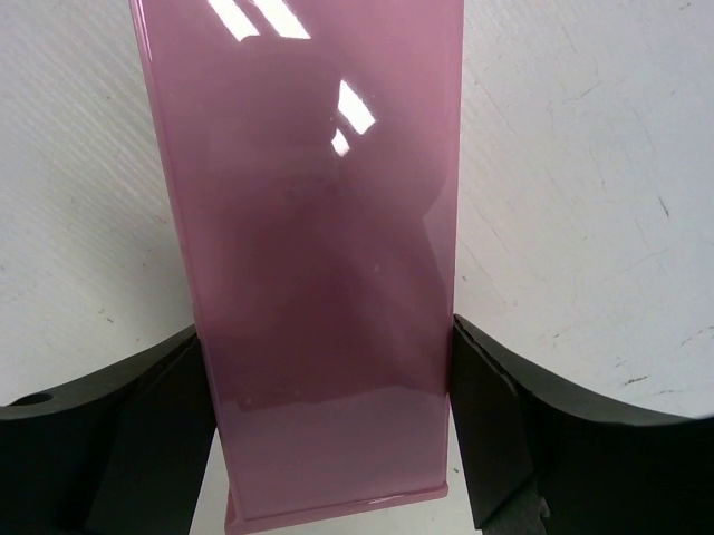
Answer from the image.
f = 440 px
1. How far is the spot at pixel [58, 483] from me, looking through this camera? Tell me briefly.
Seen from the camera, the spot at pixel [58, 483] lies at a depth of 6.3 cm.
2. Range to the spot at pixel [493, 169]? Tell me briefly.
Relative to the camera, the spot at pixel [493, 169] sits at a depth of 18.3 cm.
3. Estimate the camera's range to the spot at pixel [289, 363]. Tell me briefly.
In this image, the depth of the spot at pixel [289, 363] is roughly 12.1 cm.
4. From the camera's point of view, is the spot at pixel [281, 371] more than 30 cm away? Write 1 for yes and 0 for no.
0
